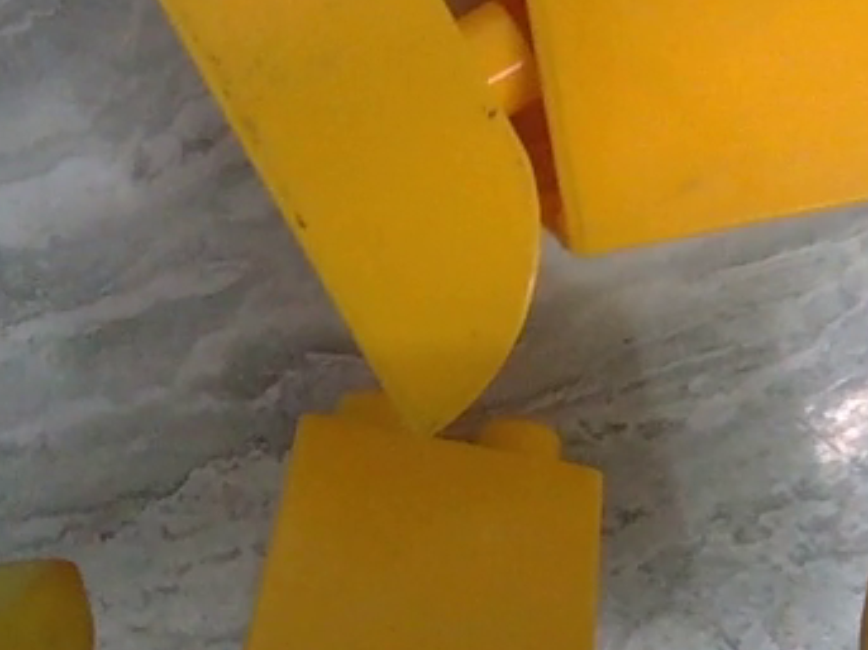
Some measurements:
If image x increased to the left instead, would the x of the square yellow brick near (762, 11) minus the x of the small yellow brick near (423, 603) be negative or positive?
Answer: Negative
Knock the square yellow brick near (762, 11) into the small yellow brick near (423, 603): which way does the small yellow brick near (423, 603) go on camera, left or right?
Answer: Left
